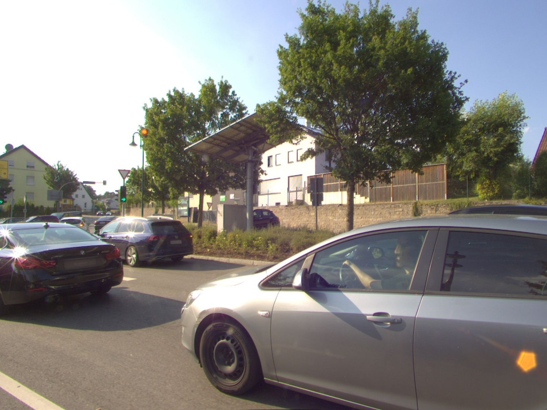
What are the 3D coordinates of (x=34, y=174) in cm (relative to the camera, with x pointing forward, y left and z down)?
(6053, 4238, -521)

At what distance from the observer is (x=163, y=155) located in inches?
630

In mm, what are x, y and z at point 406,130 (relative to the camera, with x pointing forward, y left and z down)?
(8966, -3563, -1920)

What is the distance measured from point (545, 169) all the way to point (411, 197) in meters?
8.41

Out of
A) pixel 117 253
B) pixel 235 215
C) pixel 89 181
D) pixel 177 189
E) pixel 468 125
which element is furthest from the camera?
pixel 89 181

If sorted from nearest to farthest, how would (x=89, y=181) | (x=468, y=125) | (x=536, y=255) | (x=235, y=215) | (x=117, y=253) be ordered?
(x=536, y=255), (x=117, y=253), (x=468, y=125), (x=235, y=215), (x=89, y=181)

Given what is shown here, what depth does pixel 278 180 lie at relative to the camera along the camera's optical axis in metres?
41.3

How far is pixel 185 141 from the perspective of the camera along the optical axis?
60.4 feet

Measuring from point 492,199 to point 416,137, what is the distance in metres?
15.1

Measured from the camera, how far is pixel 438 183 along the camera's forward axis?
2386 centimetres

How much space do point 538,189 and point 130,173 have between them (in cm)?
2605

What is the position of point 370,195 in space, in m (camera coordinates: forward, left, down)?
(28.04, -8.17, -0.72)

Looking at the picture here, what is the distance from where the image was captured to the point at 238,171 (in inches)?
721

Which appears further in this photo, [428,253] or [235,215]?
[235,215]

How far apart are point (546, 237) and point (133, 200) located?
262 feet

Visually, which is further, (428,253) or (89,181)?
(89,181)

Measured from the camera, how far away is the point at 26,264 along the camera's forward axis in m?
4.96

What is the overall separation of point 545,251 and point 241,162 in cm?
1585

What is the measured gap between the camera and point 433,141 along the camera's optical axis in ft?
28.6

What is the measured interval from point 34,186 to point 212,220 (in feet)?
124

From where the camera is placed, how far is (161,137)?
15946mm

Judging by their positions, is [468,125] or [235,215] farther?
[235,215]

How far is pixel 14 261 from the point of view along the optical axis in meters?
4.93
